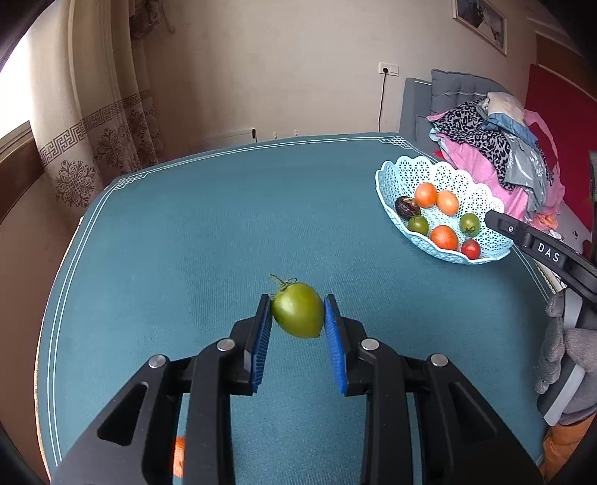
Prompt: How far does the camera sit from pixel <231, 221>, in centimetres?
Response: 29.8

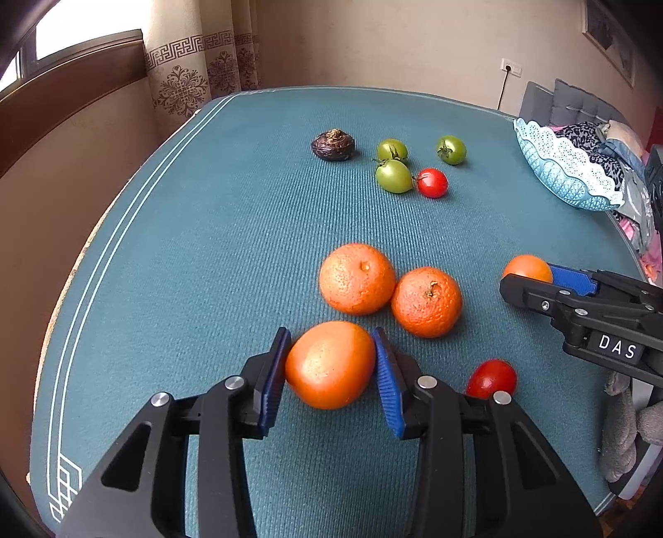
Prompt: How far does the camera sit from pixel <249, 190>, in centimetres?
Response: 20.5

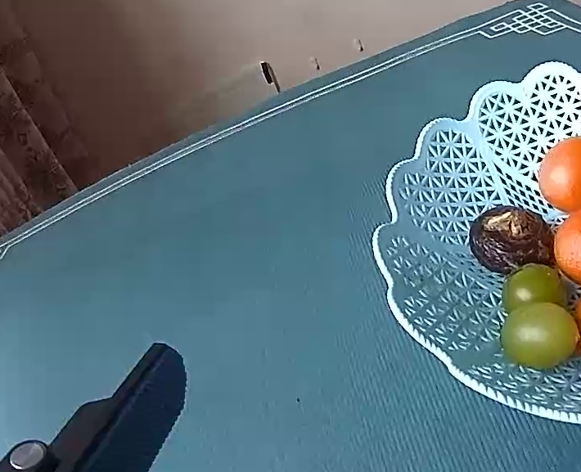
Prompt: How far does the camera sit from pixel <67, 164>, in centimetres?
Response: 132.4

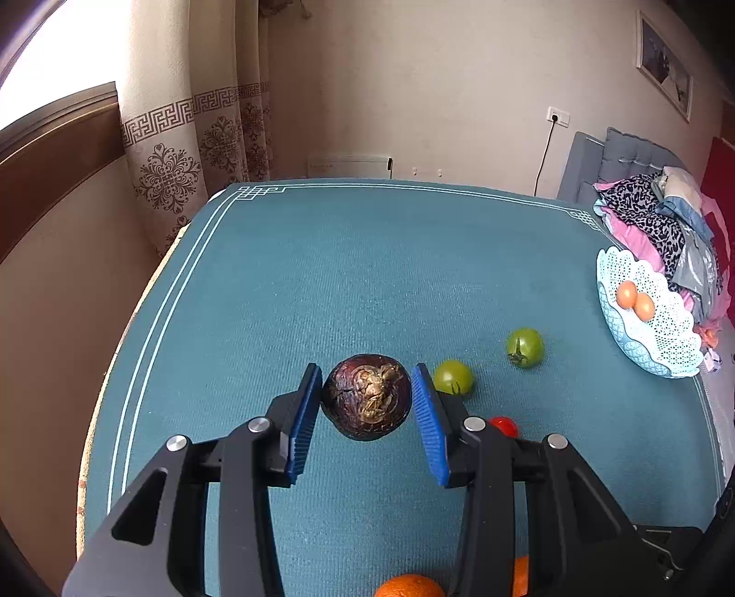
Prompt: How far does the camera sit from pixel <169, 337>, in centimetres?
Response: 21.2

